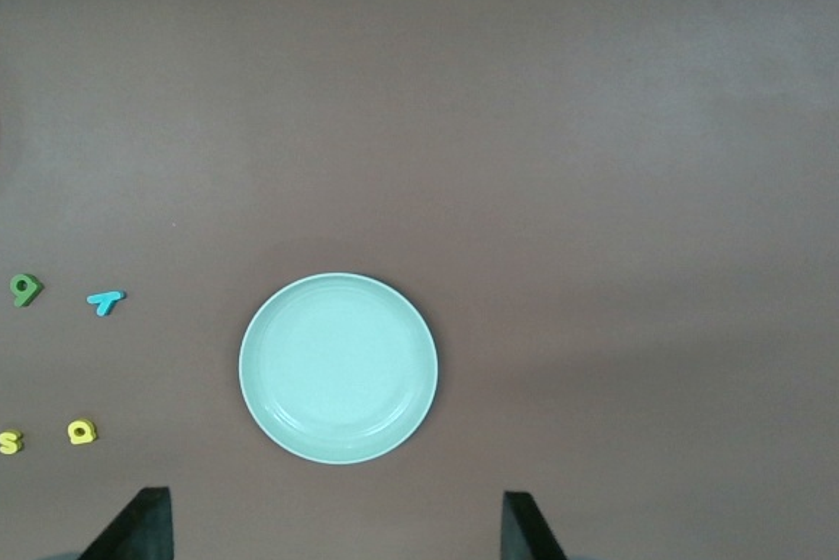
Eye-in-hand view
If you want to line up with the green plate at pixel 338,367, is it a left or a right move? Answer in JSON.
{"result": "left"}
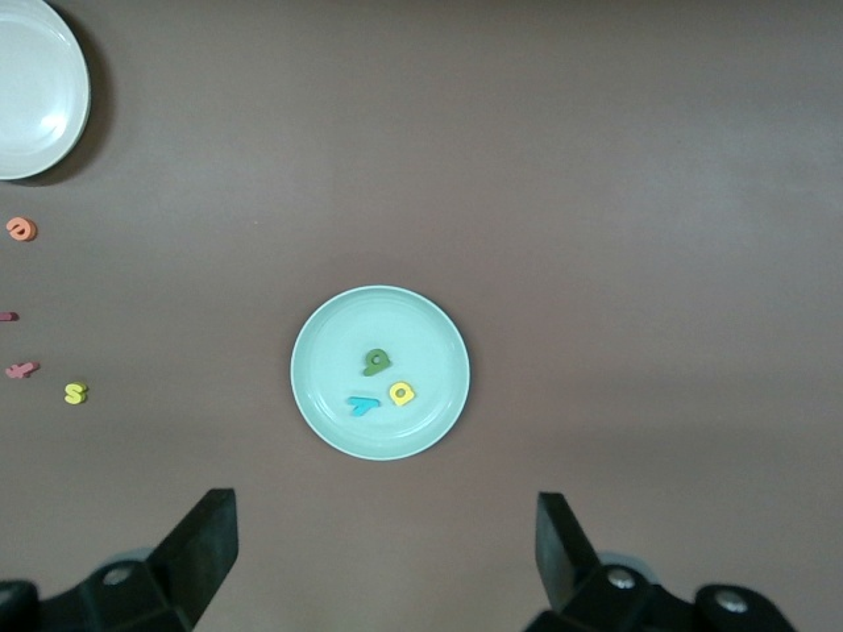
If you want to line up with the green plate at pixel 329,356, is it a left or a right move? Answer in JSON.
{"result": "left"}
